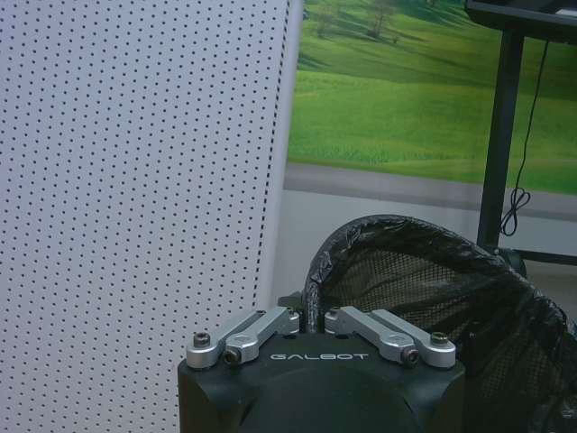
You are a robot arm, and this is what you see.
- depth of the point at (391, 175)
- About 1097 millimeters from the camera.
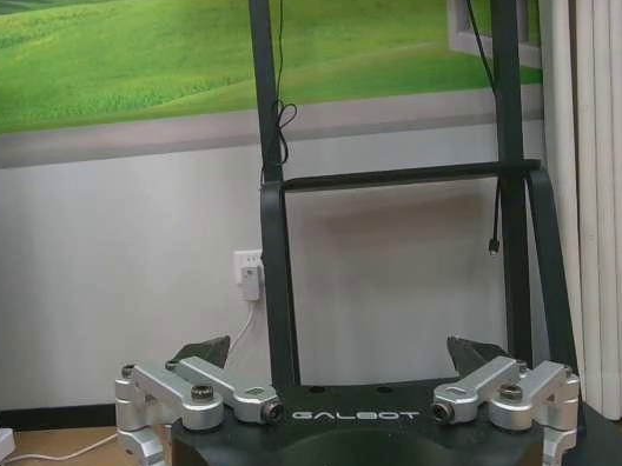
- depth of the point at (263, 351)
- About 1158 millimeters from the camera.
